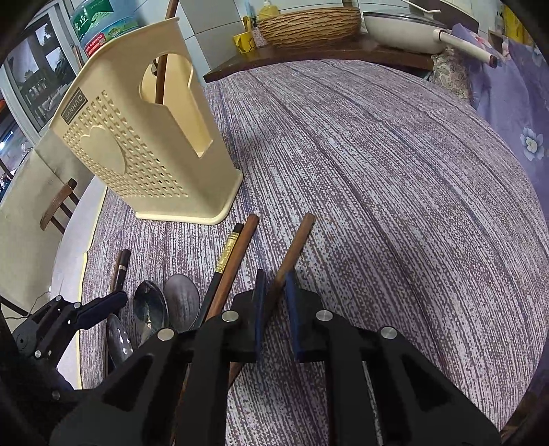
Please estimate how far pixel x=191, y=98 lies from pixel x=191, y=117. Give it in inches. 0.5 in
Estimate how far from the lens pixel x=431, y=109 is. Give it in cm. 19.0 cm
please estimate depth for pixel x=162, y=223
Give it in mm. 189 mm
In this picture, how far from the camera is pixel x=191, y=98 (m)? 0.117 m
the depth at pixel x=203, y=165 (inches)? 5.5 in
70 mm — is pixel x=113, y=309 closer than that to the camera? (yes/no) no
